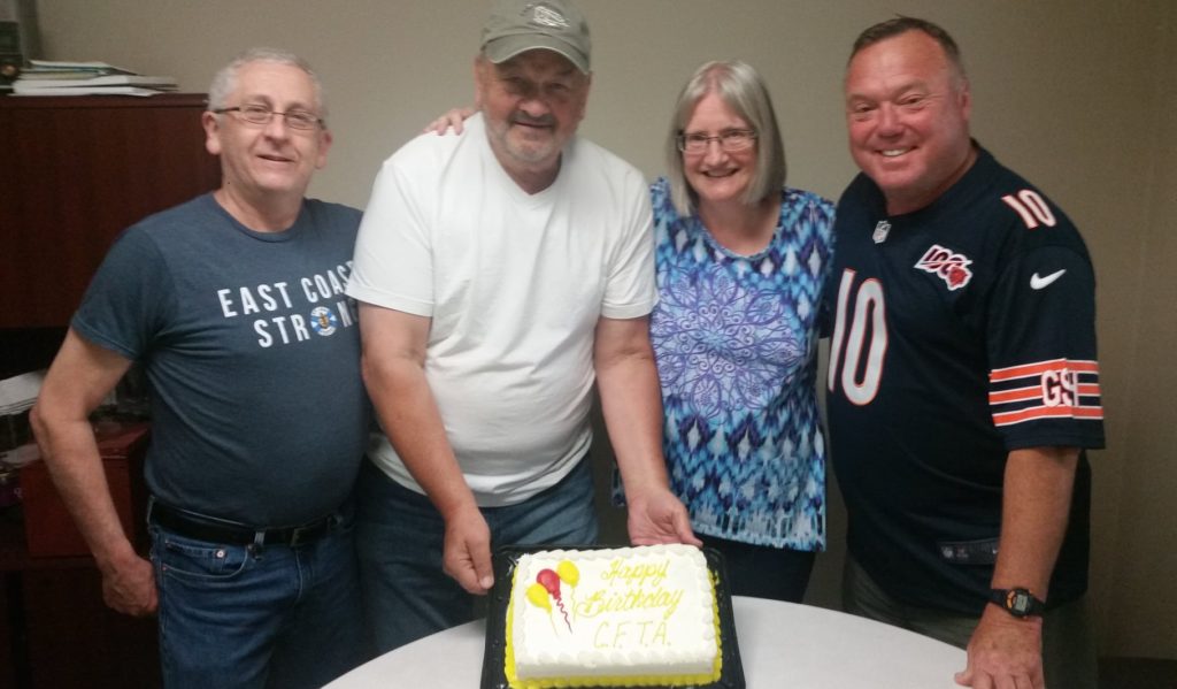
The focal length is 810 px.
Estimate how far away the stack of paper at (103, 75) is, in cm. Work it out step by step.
Endpoints: (10, 85), (177, 85)
Physical size ≈ 40.1 cm
Size in the image = 177 − 10 = 167 px
Distance from the camera = focal length × physical size / size in the image = 810 × 40.1 / 167 = 194.5 cm
